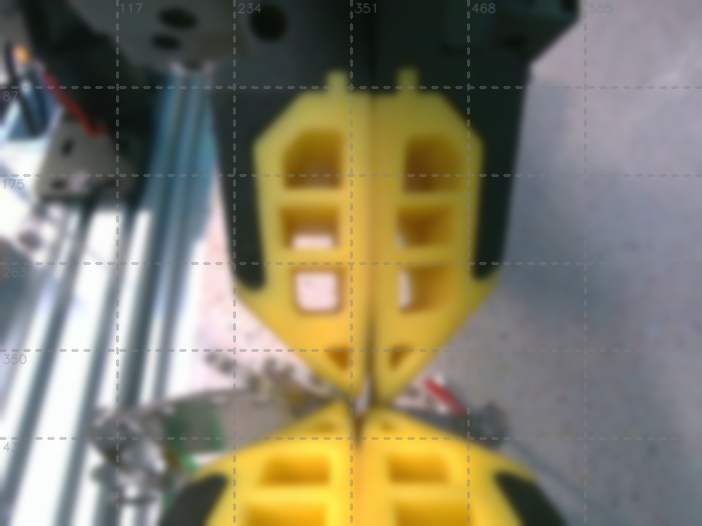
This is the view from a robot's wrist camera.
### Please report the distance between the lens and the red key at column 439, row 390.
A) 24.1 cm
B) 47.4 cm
A)

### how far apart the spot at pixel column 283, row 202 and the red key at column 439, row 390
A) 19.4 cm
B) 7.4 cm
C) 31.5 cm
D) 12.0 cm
A)

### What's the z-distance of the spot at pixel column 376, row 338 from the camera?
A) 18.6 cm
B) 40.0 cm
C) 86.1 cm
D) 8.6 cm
D)

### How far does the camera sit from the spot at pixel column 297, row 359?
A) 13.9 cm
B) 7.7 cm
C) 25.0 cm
C)

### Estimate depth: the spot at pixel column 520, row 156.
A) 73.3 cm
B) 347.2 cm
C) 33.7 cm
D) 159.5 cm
C)

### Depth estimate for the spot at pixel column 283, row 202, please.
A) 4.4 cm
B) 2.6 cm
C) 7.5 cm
C)

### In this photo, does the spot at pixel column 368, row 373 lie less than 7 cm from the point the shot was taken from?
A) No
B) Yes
A)

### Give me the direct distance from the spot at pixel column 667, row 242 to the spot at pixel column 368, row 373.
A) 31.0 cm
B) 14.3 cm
A)

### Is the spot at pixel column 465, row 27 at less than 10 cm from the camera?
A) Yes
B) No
A)

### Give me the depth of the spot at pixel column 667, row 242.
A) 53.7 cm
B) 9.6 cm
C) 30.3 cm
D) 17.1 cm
C)

